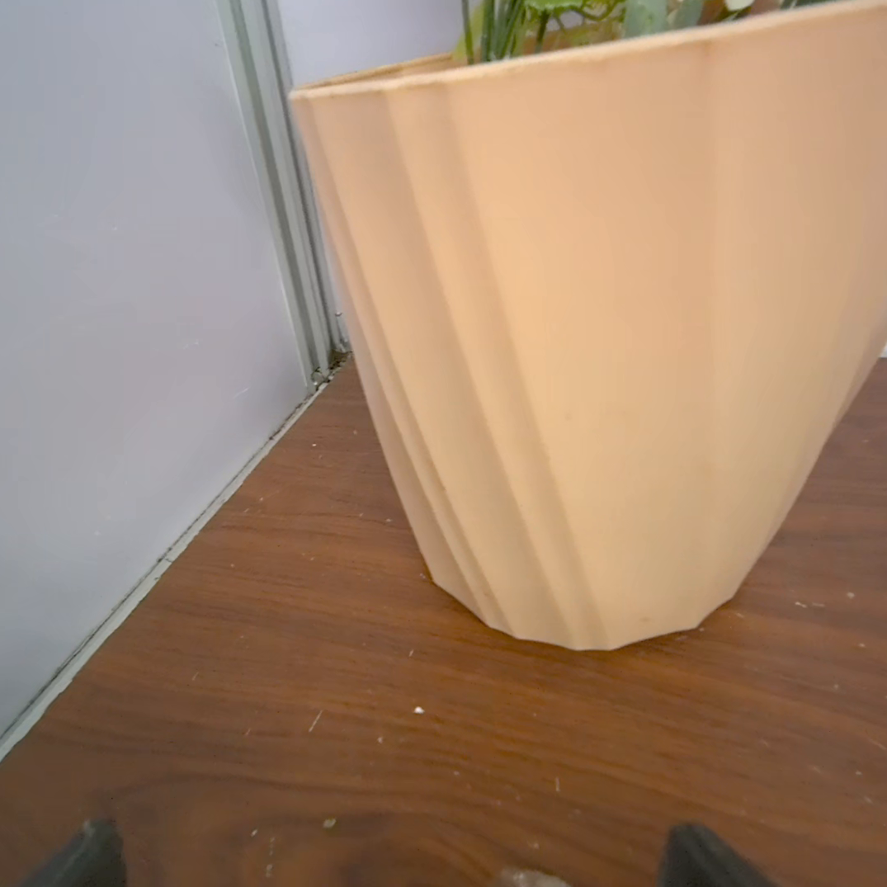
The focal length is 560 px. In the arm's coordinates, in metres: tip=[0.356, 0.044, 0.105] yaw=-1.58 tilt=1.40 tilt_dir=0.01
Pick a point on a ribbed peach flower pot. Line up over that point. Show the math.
Ribbed peach flower pot: at (625, 365)
Spot straight below the gripper: below the image
Gap right in the image ~ 0.067 m
Gap up in the image ~ 0.091 m
Image right, in the arm's axes = (cos(yaw), sin(yaw)) = (cos(-1.58), sin(-1.58)) = (-0.009, -1.000)
Image up, in the arm's axes = (-sin(yaw), cos(yaw)) = (1.000, -0.009)
Move = gap right * image right + gap up * image up = 0.067 * (-0.009, -1.000) + 0.091 * (1.000, -0.009) = (0.090, -0.068) m
Goal = tip + move = (0.356, 0.044) + (0.090, -0.068) = (0.446, -0.024) m
Distance to move = sqrt(0.090**2 + (-0.068)**2) = 0.113 m
Already lined up (within 0.02 m)? 0.113 >= 0.02, so no
